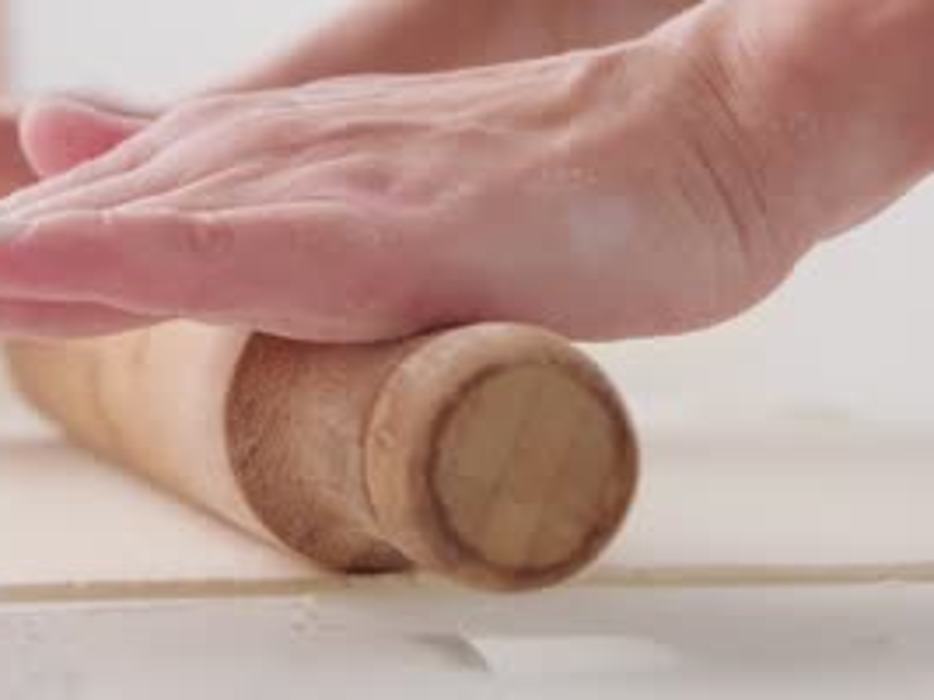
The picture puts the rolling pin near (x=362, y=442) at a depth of 0.596m.
